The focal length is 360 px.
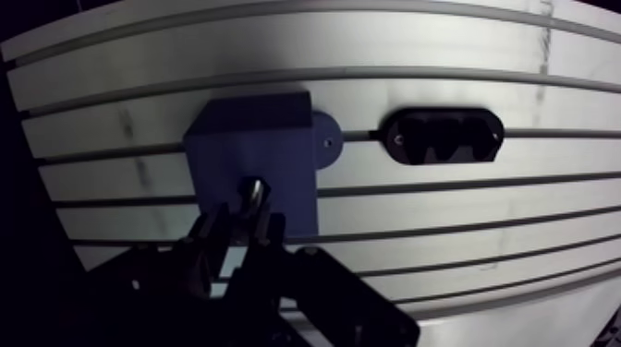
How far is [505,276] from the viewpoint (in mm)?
358

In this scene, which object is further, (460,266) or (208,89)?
(460,266)

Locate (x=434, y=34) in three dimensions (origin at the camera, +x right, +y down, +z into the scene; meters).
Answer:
(0.092, -0.107, 0.227)

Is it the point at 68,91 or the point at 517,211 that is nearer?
the point at 68,91

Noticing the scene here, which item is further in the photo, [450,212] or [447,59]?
[450,212]

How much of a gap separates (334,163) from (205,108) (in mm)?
109

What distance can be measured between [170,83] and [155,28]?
0.046 meters

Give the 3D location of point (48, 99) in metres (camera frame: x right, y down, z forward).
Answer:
(-0.225, -0.073, 0.242)

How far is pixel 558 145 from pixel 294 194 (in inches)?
10.10

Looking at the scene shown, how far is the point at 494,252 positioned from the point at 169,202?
331 mm

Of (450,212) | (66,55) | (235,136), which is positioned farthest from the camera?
(450,212)

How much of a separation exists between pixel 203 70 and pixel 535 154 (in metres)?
0.293

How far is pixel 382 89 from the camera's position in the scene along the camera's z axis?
25.0cm

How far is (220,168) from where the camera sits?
202 mm

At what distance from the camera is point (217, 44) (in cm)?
23.1

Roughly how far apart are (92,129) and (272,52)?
166mm

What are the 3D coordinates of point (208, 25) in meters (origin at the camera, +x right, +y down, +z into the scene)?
(-0.069, -0.110, 0.223)

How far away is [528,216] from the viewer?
12.33 inches

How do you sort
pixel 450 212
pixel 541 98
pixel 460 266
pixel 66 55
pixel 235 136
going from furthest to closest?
pixel 460 266
pixel 450 212
pixel 541 98
pixel 66 55
pixel 235 136

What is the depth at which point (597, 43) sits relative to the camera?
0.219 metres

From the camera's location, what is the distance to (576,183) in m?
0.295

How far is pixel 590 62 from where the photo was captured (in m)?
0.229

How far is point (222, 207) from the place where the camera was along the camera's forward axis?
0.551ft
